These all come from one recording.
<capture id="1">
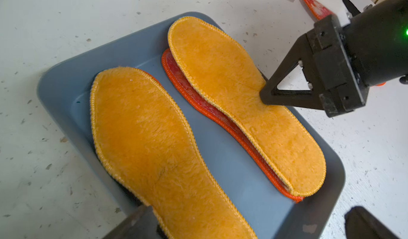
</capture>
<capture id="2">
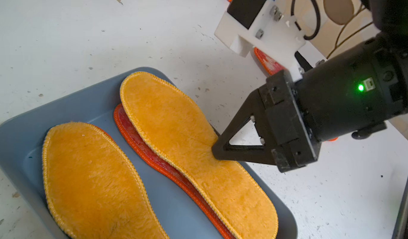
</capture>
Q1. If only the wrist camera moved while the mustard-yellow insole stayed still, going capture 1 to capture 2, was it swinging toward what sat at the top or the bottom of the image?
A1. the top

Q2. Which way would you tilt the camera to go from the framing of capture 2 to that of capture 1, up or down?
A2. down

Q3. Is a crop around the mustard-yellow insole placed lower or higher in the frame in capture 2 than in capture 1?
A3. lower

